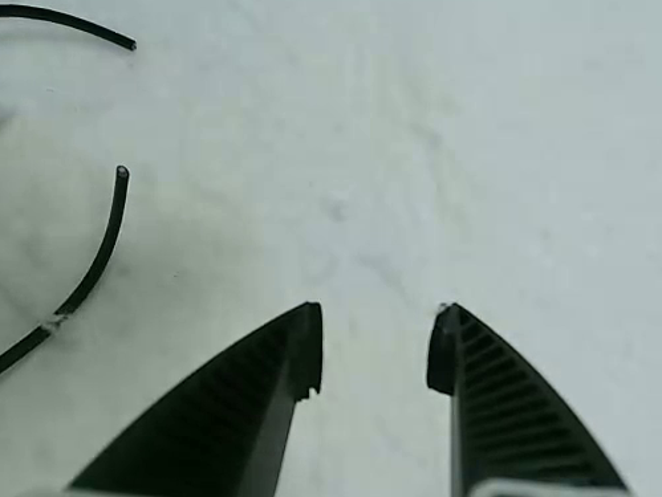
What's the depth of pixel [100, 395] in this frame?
22.3 cm
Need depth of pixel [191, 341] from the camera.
22.5 cm
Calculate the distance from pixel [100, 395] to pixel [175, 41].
13.8 cm
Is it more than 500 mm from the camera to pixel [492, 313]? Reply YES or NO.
NO
